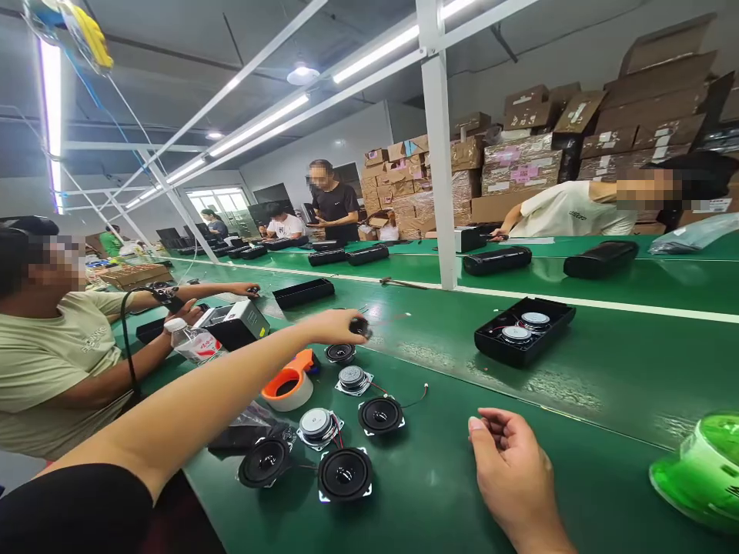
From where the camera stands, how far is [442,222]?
27.80 inches

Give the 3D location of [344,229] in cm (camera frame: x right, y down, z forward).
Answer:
(-21.4, -52.3, 199.0)

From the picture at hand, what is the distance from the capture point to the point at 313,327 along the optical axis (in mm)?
380

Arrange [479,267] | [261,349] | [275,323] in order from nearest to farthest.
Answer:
[261,349] → [275,323] → [479,267]

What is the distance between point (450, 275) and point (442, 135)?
0.492 metres

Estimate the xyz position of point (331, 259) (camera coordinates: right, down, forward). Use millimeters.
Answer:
(-226, -133, 1393)

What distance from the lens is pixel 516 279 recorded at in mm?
1010

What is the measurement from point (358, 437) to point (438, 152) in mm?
789

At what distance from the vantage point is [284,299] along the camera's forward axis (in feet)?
2.865

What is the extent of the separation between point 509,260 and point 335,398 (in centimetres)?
83.7

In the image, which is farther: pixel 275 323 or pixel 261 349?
pixel 275 323

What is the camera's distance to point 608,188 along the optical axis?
3.694 feet

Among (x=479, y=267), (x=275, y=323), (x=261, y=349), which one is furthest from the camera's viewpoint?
(x=479, y=267)

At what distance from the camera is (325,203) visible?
1967 millimetres

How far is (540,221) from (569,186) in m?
0.241

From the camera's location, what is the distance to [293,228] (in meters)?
2.917

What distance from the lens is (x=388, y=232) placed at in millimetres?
4435

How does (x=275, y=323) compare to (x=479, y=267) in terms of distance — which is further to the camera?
(x=479, y=267)

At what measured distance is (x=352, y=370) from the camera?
47.5cm

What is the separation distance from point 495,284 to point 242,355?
0.983m

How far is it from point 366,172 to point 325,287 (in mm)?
4096

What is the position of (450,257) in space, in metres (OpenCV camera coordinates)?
(0.255, -0.081, 0.766)
